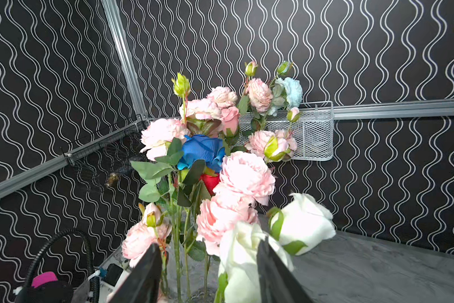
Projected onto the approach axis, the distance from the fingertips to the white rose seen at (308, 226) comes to 0.060 m.
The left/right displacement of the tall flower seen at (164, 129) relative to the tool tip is 0.058 m to the left.
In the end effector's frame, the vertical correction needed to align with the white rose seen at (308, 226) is 0.052 m down.
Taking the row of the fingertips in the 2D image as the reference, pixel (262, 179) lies above it.
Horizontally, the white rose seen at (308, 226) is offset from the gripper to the right.
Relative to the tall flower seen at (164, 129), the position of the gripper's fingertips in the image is lower.
